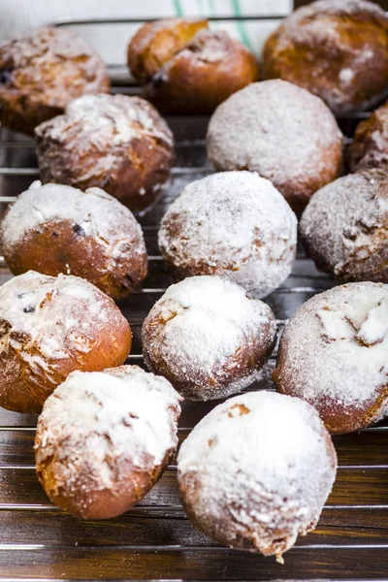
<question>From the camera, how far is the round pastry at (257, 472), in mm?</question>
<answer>435</answer>
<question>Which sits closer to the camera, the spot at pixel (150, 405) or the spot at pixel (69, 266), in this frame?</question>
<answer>spot at pixel (150, 405)</answer>
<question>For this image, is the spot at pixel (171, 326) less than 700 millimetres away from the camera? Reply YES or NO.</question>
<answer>YES</answer>
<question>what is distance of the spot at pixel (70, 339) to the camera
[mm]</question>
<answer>495</answer>
